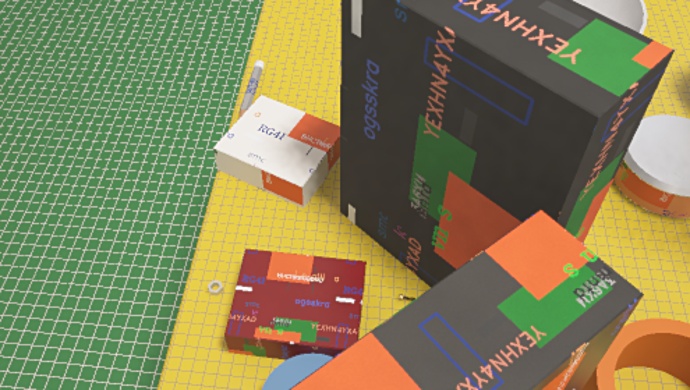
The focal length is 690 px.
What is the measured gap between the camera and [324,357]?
0.455 m

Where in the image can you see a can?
[676,167]

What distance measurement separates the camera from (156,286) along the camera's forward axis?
125.5cm

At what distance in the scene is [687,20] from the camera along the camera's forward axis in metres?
0.704

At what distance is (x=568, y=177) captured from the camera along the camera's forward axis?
13.39 inches

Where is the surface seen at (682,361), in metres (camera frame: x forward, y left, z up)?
(0.456, -0.213, -0.105)

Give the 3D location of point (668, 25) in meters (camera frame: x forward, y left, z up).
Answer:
(0.698, -0.321, 0.169)

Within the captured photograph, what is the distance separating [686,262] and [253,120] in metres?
0.350

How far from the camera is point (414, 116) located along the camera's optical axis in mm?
403

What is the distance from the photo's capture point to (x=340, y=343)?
45.2 cm

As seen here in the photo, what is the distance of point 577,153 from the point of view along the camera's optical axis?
32.6cm

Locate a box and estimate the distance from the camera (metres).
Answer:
[296,305], 0.468 metres

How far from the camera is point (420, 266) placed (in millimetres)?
503
